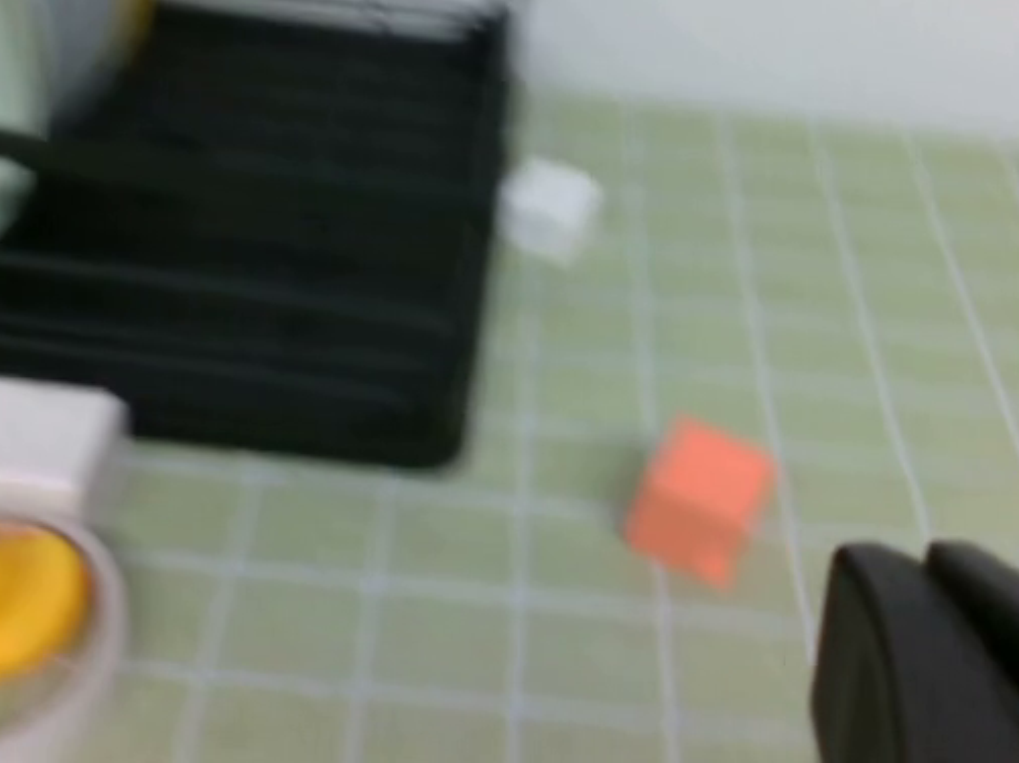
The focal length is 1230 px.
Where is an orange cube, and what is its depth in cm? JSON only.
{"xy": [705, 488], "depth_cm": 42.9}
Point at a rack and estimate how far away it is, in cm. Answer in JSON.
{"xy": [246, 246], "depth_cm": 53.8}
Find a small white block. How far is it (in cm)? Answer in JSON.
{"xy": [7, 443], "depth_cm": 42.7}
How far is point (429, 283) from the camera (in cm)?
53.4
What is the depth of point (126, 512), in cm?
44.3
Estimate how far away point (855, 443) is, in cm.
50.6
